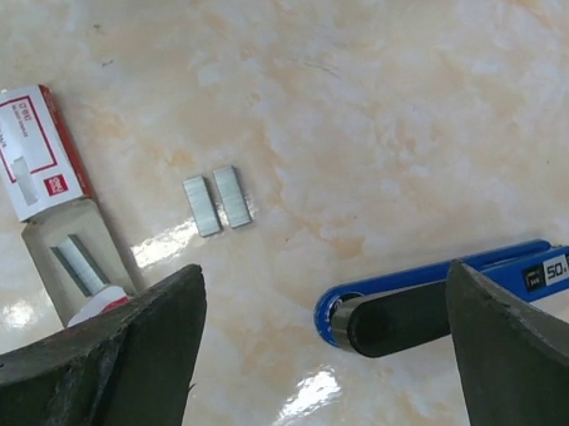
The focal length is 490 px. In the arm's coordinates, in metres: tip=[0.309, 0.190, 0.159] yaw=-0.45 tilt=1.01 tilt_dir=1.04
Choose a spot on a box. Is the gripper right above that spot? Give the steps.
Box: at (20, 124)
Spot straight below the gripper: (296, 276)
Offset right in the picture ~ -0.154 m
Offset up in the picture ~ 0.081 m
Picture right, in the arm's axes = (cos(yaw), sin(yaw)) = (cos(-0.45), sin(-0.45)) = (0.900, -0.435)
Picture up, in the arm's axes = (-sin(yaw), cos(yaw)) = (0.435, 0.900)
Move = offset right * picture right + offset up * picture up = -0.154 * (0.900, -0.435) + 0.081 * (0.435, 0.900) = (-0.103, 0.140) m
Target = tip + move = (0.309, 0.190) + (-0.103, 0.140) = (0.206, 0.330) m
Length of the move = sqrt((-0.103)**2 + 0.140**2) = 0.174 m
Lined up (within 0.02 m)? 0.174 >= 0.02, so no
